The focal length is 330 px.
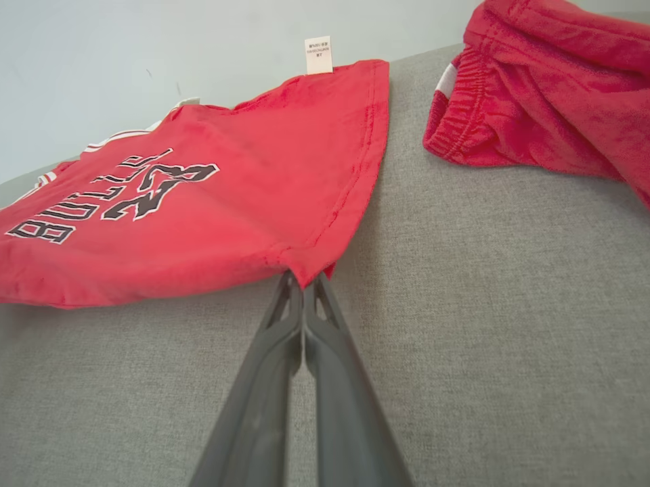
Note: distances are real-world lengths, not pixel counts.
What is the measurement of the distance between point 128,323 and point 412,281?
0.598 ft

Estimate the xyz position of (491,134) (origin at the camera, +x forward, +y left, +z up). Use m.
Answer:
(0.187, -0.090, 0.059)

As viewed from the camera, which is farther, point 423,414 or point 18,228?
point 18,228

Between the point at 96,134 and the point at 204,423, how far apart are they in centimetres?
66.0

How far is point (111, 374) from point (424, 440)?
0.180 m

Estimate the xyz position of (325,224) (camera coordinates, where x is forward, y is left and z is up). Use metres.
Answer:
(0.189, 0.000, 0.011)

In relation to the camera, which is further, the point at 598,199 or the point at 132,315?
the point at 132,315

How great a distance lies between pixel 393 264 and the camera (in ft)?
0.578

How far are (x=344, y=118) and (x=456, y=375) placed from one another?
21.8 cm

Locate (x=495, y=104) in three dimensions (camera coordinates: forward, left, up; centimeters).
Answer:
(18.4, -9.0, 7.4)

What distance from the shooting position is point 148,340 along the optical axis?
0.196 metres

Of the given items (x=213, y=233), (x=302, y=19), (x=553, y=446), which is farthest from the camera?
(x=302, y=19)

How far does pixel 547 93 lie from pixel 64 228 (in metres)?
0.321

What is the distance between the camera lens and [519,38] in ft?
0.545

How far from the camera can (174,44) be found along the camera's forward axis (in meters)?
0.503

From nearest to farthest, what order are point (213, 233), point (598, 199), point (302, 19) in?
1. point (598, 199)
2. point (213, 233)
3. point (302, 19)

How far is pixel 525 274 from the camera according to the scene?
0.495 ft

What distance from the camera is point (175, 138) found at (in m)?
0.345

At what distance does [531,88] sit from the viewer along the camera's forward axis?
0.546 ft

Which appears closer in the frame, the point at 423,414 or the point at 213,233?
the point at 423,414

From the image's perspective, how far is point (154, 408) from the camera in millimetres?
167

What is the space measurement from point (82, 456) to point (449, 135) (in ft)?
0.881

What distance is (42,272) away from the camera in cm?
20.1
